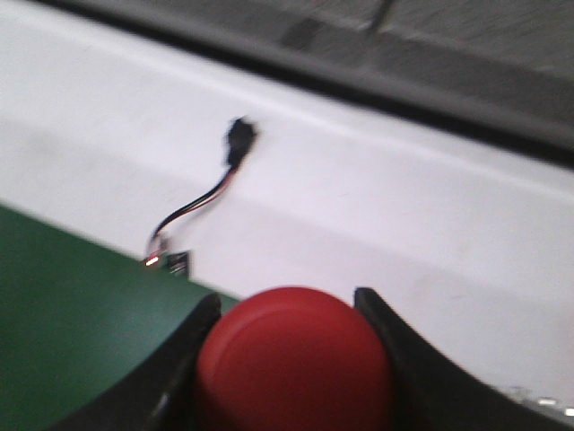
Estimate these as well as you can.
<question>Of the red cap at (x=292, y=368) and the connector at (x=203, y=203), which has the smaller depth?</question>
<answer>That would be the red cap.</answer>
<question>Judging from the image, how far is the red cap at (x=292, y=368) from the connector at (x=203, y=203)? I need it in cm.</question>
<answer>Close to 26.4 cm.</answer>
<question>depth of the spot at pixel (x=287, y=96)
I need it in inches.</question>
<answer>That's 14.5 in.</answer>
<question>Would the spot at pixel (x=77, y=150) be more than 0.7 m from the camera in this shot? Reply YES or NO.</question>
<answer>NO.</answer>
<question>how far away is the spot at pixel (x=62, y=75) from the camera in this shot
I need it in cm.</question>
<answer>Looks like 40.2 cm.</answer>
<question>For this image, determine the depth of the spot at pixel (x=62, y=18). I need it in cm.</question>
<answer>It's about 42.7 cm away.</answer>
